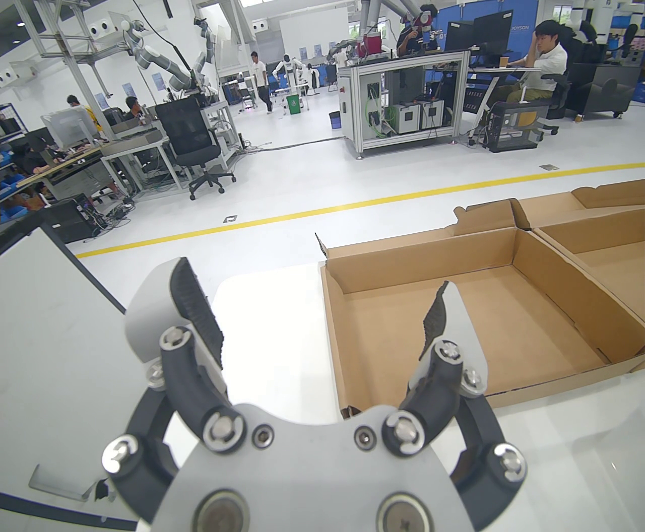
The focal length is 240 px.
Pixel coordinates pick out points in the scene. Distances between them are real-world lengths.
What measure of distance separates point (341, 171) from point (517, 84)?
2.088m

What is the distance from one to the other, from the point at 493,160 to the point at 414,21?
5.993 feet

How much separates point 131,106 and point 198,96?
1871 millimetres

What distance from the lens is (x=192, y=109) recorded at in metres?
2.761

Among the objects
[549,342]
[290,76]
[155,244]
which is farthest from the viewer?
[290,76]

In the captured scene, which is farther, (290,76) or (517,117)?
(290,76)

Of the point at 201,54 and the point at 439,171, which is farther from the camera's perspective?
the point at 201,54

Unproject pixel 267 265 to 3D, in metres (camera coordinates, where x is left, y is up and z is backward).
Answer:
(0.325, 0.025, -1.693)

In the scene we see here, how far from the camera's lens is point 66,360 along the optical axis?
14.95 inches

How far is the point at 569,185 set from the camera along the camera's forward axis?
1801 millimetres

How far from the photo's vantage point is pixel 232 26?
4.856 m

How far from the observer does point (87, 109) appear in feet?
11.868

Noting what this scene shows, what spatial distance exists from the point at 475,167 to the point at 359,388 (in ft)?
9.105

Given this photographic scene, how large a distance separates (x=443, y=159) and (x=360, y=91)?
1.167m

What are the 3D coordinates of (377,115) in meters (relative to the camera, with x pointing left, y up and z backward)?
(-0.738, 1.812, -2.774)

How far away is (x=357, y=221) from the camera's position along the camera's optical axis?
1917mm

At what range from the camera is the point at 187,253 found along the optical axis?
6.559ft

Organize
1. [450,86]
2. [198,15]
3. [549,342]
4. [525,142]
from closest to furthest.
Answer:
1. [549,342]
2. [525,142]
3. [450,86]
4. [198,15]

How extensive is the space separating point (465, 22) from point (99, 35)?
4.829 meters

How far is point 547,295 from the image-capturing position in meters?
0.328

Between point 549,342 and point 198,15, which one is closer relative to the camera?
point 549,342

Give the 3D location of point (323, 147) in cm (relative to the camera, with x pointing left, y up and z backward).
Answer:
(-13.9, 178.8, -351.7)

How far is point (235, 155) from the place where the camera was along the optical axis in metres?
3.998
